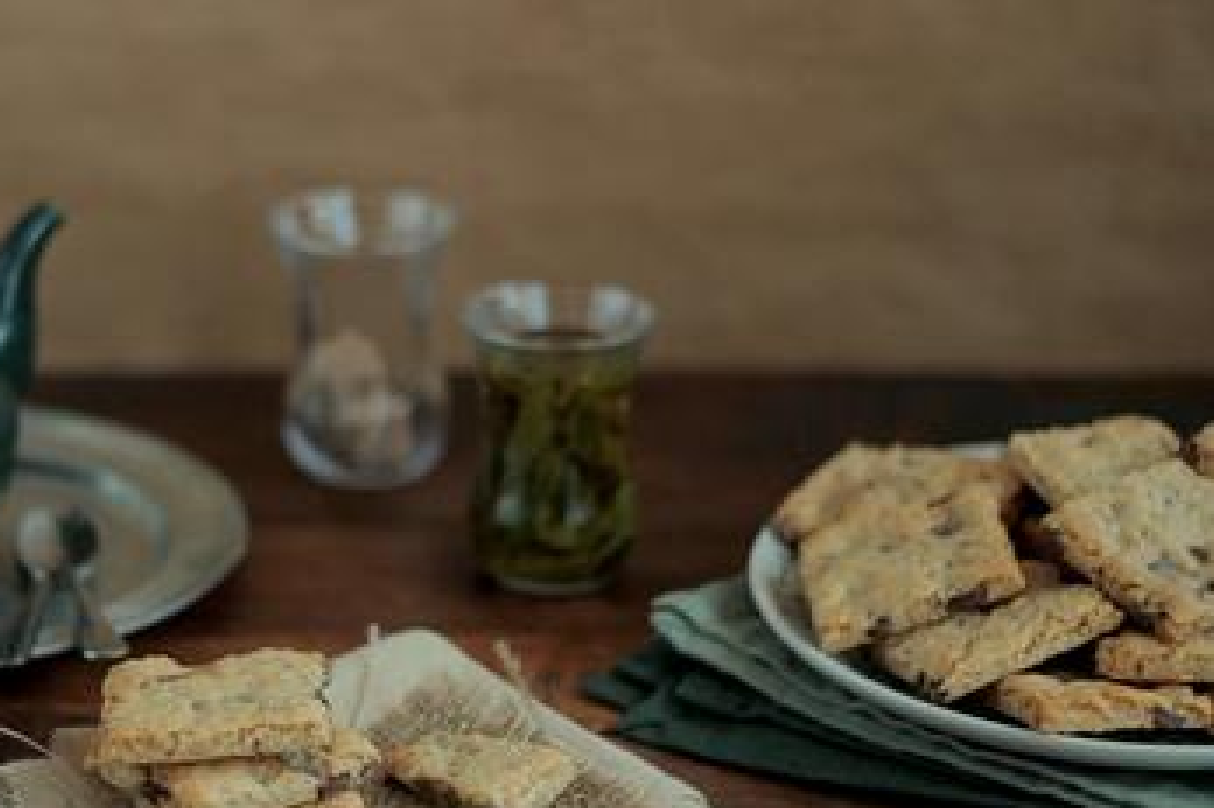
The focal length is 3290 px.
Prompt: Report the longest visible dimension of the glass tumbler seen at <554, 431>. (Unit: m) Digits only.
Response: 0.104

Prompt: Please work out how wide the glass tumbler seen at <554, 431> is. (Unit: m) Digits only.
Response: 0.048

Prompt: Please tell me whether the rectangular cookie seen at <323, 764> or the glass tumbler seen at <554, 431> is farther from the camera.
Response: glass tumbler

